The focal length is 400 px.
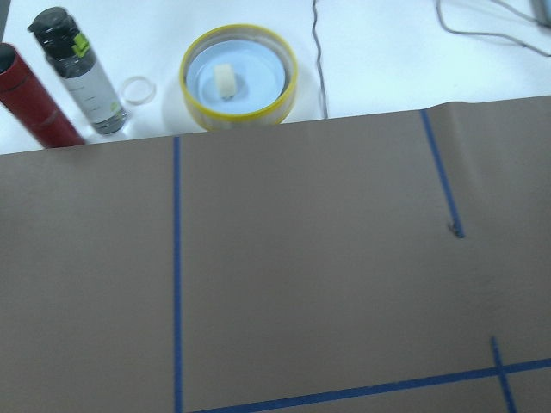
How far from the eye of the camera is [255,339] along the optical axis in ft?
1.67

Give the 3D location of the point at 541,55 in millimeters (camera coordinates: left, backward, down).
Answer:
(-557, -836, -323)

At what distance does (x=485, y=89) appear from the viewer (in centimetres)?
80.0

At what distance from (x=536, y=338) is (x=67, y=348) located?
59.7 centimetres

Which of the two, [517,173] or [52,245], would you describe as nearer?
[52,245]

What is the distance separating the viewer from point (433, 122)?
0.64 metres

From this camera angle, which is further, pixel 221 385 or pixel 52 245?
pixel 52 245

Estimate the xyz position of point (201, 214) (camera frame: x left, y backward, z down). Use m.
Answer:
(0.108, -0.577, 0.008)

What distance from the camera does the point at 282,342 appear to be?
1.665 feet

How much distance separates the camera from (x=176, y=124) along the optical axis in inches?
28.85

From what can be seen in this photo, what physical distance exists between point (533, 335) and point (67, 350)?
0.59 meters

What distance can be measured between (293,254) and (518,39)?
0.72 meters

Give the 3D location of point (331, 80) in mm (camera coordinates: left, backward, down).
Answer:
(-112, -805, -258)

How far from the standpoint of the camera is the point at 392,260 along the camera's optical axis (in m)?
0.55

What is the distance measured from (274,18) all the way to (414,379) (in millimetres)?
746

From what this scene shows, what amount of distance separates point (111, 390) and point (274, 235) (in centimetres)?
28.0

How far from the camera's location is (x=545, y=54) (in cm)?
83.7

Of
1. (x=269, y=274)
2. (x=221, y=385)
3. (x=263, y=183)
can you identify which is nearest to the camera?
(x=221, y=385)

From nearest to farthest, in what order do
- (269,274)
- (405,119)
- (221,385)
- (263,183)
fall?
1. (221,385)
2. (269,274)
3. (263,183)
4. (405,119)

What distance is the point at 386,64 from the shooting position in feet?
2.70

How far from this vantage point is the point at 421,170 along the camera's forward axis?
0.61 metres

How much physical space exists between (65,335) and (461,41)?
2.971 feet

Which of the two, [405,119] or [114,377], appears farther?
[405,119]
